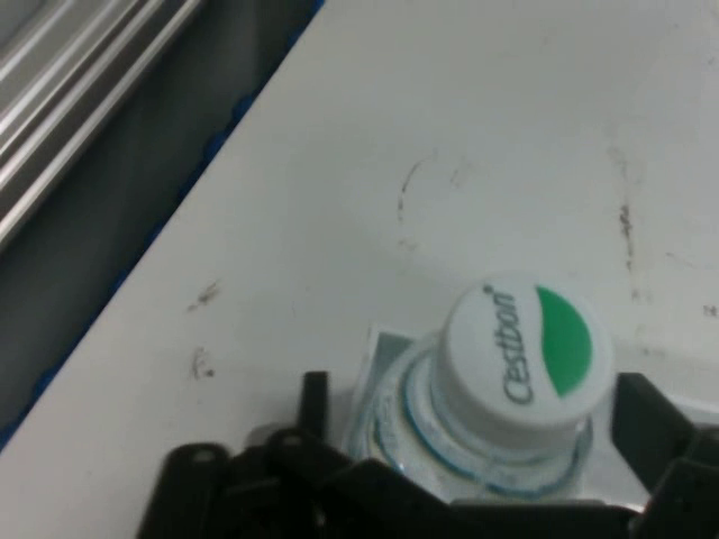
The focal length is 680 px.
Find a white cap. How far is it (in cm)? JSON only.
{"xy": [525, 362], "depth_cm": 12.7}
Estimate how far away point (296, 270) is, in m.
0.350
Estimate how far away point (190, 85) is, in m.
0.646
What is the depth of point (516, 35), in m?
0.430
